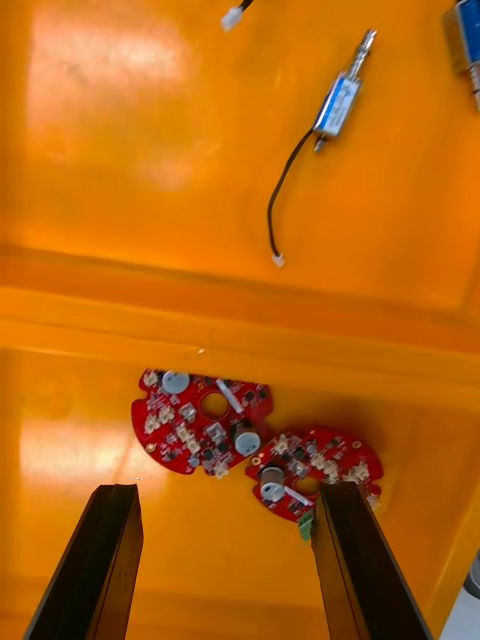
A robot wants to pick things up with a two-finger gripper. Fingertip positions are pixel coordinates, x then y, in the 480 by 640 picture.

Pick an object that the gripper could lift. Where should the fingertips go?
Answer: [[282, 111], [336, 171]]

